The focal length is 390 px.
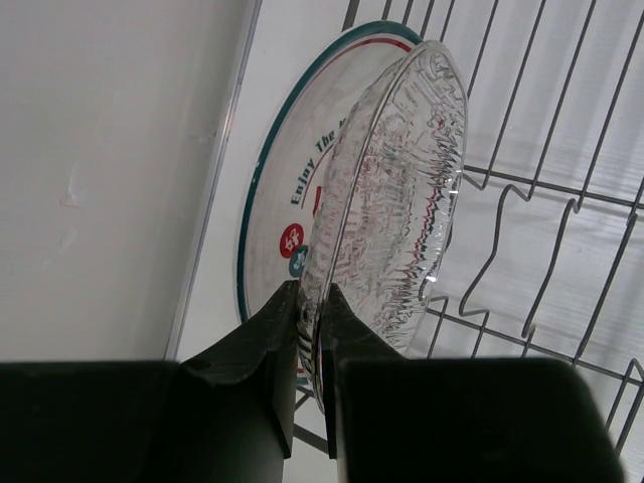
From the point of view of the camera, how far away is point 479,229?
0.300 meters

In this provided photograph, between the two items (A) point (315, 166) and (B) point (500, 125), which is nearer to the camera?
(A) point (315, 166)

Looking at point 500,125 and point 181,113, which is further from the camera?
point 181,113

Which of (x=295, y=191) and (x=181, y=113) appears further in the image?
(x=181, y=113)

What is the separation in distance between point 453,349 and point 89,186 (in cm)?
31.7

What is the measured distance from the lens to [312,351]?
0.379ft

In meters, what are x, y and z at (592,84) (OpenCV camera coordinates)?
(0.188, -0.115, 0.274)

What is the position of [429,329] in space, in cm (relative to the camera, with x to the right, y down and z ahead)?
(8.3, 6.5, 31.2)

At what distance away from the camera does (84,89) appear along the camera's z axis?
291 millimetres

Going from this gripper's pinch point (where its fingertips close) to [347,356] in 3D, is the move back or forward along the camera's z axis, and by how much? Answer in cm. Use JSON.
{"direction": "back", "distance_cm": 7.1}

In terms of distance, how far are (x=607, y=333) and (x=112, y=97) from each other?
412mm

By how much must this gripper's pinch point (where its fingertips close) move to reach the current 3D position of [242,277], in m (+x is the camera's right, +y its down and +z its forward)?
(-0.026, -0.005, 0.003)

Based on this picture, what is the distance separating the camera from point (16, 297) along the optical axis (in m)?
0.288

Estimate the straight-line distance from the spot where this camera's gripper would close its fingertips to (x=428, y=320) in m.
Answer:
0.189

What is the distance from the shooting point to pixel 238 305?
0.510 ft

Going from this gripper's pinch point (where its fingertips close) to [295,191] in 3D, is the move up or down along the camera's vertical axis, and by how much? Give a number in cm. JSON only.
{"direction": "up", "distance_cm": 4.3}

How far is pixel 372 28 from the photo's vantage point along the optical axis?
167 mm

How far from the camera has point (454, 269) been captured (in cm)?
30.6

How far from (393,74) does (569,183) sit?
8.39 inches

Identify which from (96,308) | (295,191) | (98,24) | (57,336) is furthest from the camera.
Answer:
(96,308)

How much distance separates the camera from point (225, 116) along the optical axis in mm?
397

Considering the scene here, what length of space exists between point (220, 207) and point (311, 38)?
177 mm

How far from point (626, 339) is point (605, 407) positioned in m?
0.050

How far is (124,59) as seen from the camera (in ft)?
1.026

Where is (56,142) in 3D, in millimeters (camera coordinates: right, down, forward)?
(-195, -76, 283)

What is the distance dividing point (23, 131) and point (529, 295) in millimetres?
373

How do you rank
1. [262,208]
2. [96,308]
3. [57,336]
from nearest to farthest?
[262,208], [57,336], [96,308]
